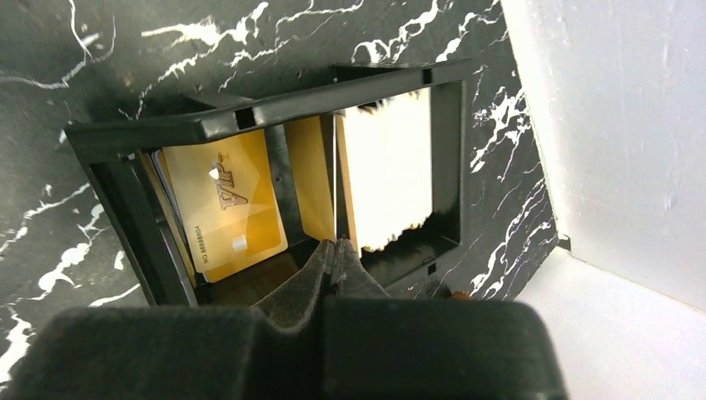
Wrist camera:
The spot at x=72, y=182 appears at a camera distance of 169 mm.
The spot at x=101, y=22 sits 157 mm from the camera.
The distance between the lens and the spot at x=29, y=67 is 149 mm.
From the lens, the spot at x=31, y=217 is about 165 mm away.
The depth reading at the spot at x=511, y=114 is 347 mm.
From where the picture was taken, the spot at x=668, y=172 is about 326 mm away.
